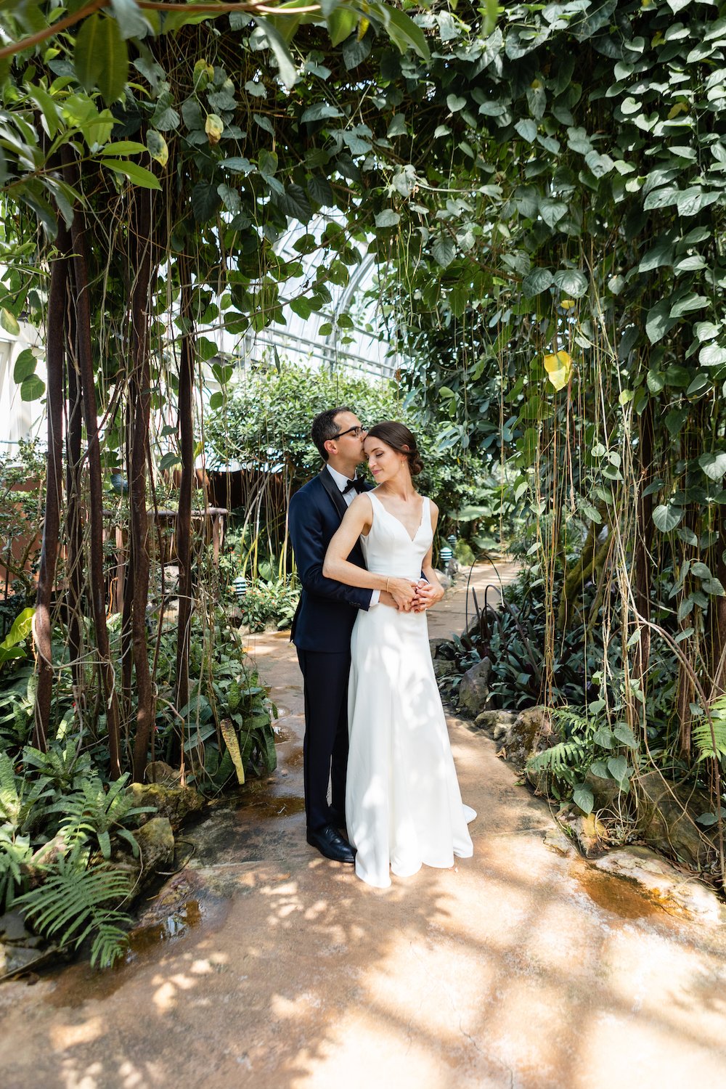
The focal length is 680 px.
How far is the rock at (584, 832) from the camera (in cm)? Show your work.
Opposite edges: (565, 810), (598, 856)
True size ≈ 20.2 cm
Apparent size = √((598 - 565)² + (856 - 810)²) = 57 px
Depth = focal length × true size / apparent size = 680 × 20.2 / 57 = 241.0 cm
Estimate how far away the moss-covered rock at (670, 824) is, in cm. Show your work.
Opposite edges: (639, 776), (713, 861)
True size ≈ 38.4 cm
Apparent size = √((713 - 639)² + (861 - 776)²) = 113 px
Depth = focal length × true size / apparent size = 680 × 38.4 / 113 = 231.1 cm
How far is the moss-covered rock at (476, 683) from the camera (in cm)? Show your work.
Opposite edges: (480, 661), (474, 717)
True size ≈ 32.3 cm
Apparent size = √((480 - 474)² + (717 - 661)²) = 56 px
Depth = focal length × true size / apparent size = 680 × 32.3 / 56 = 392.2 cm
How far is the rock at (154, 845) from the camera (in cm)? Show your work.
Opposite edges: (151, 819), (163, 870)
True size ≈ 16.8 cm
Apparent size = √((163 - 151)² + (870 - 819)²) = 52 px
Depth = focal length × true size / apparent size = 680 × 16.8 / 52 = 219.7 cm
